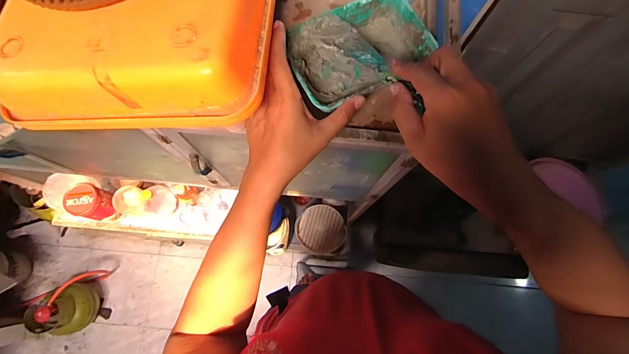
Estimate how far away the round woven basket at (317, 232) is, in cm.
118.5
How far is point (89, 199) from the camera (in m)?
0.939
